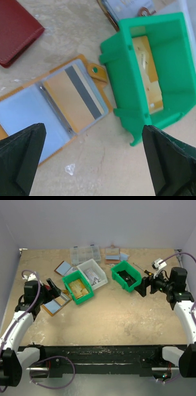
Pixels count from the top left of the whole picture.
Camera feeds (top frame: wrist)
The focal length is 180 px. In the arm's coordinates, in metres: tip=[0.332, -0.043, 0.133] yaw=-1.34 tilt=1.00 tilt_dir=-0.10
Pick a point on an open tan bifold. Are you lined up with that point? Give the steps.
Open tan bifold: pixel (14, 112)
Spot straight below the gripper: (60, 122)
Offset right in the image ≈ -0.059 m
Offset up in the image ≈ 0.014 m
Image right, in the arm's axes = (cos(yaw), sin(yaw)) = (cos(-1.34), sin(-1.34)) = (0.229, -0.973)
Image up, in the arm's axes = (-sin(yaw), cos(yaw)) = (0.973, 0.229)
Move = offset right × image right + offset up × image up = -0.059 × (0.229, -0.973) + 0.014 × (0.973, 0.229) = (0.000, 0.061) m
Target = tip + move = (0.332, -0.043) + (0.000, 0.061) = (0.332, 0.018) m
Length of the move = √(0.000² + 0.061²) = 0.061 m
Lined up (within 0.02 m)? 0.061 ≥ 0.02, so no
